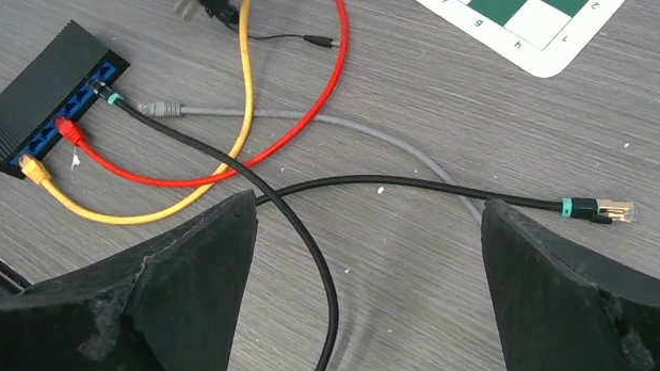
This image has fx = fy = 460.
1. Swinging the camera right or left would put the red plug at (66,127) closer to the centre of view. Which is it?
left
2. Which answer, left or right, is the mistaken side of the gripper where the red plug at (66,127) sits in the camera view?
right
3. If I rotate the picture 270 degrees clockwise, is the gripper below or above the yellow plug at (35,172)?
above
